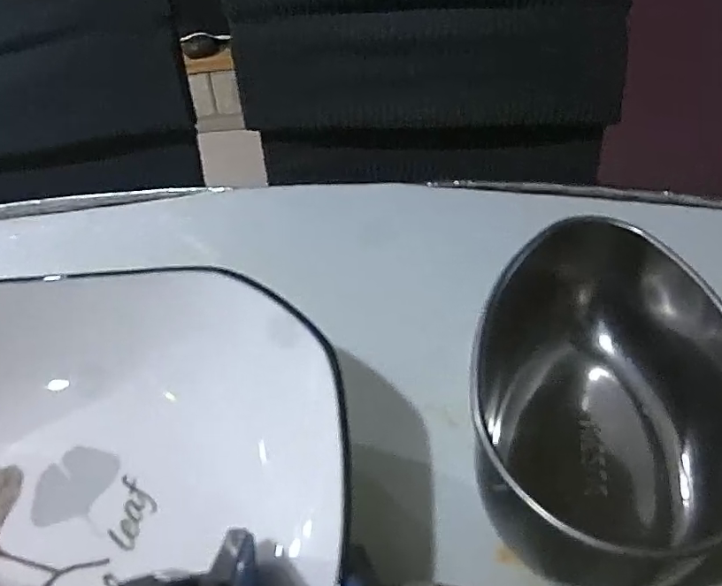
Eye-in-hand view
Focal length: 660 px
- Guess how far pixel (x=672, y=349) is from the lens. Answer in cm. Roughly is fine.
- Roughly 20cm.
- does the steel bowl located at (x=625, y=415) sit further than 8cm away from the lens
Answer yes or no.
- Yes.
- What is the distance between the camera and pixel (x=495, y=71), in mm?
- That's 618mm.
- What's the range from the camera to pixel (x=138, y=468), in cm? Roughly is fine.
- I'd estimate 18cm.
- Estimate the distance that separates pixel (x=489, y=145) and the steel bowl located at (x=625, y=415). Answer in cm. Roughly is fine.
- It comes to 52cm.
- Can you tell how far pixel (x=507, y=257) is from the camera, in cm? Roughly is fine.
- 27cm.
